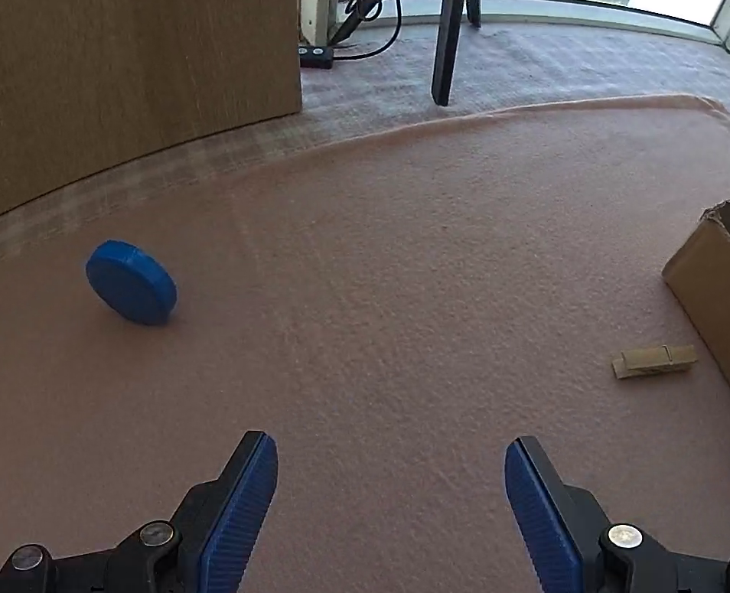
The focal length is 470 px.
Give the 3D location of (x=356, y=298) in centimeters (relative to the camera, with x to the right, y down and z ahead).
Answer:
(-0.4, 0.1, 24.7)

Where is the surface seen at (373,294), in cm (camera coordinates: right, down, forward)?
(0.5, -0.1, 24.9)

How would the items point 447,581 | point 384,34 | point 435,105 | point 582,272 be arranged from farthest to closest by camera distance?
point 384,34, point 435,105, point 582,272, point 447,581

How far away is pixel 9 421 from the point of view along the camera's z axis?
18.9 centimetres

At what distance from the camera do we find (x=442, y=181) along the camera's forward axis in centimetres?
30.2

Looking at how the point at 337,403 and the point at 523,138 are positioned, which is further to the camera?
the point at 523,138

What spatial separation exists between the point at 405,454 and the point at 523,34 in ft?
1.641

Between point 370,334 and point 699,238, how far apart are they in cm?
20.8

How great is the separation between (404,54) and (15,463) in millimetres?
442

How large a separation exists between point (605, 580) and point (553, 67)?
19.72 inches

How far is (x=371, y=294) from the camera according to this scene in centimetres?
24.9

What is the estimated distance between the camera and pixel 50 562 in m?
0.062

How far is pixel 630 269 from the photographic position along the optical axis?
275mm

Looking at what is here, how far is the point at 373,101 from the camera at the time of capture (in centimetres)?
35.4

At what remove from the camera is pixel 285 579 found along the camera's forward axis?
167 mm

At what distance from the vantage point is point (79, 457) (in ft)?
0.608

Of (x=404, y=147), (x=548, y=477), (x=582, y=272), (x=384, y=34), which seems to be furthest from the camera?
(x=384, y=34)

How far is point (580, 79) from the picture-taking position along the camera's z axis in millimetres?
430

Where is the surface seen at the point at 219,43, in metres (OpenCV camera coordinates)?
(-0.099, -0.169, 0.272)

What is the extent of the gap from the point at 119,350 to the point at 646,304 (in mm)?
308

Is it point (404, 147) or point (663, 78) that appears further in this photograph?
point (663, 78)

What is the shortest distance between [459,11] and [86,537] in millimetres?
428

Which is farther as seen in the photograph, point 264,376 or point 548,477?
point 264,376
